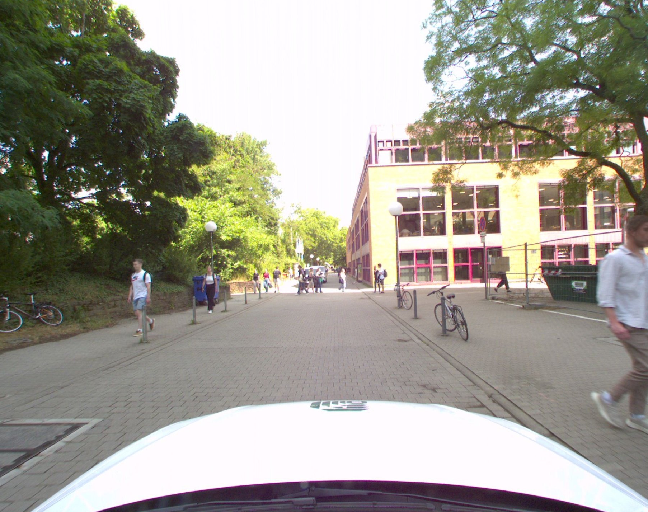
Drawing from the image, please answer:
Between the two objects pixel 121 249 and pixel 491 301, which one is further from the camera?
pixel 121 249

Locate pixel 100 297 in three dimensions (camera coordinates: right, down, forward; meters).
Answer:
(-7.15, 1.34, 11.42)

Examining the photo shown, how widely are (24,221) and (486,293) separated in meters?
16.9

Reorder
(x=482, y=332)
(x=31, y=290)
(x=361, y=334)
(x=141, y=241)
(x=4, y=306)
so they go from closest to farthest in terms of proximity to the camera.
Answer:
1. (x=482, y=332)
2. (x=361, y=334)
3. (x=4, y=306)
4. (x=31, y=290)
5. (x=141, y=241)

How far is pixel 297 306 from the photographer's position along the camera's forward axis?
14.8m

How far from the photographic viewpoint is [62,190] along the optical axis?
516 inches

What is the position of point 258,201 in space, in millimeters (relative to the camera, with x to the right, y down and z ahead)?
(-6136, -5098, 33573)

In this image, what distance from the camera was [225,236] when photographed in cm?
2497

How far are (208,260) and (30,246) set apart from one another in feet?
46.2

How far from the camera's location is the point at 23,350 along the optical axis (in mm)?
7072

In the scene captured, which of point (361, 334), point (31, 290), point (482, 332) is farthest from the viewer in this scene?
point (31, 290)

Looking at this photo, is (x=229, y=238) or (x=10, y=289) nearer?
(x=10, y=289)

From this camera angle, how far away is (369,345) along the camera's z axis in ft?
22.6

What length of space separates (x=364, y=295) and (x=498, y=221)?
43.9ft

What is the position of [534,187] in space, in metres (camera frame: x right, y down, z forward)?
(15.91, -5.03, 25.88)

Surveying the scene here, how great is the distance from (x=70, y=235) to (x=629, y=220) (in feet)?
47.1

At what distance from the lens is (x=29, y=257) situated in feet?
30.0

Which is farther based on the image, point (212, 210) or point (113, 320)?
point (212, 210)

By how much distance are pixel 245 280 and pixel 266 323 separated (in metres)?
15.4

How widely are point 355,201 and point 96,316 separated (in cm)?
4079

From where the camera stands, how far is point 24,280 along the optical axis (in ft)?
33.9

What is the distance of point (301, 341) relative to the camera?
7.54m

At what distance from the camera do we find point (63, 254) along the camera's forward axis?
10289 mm
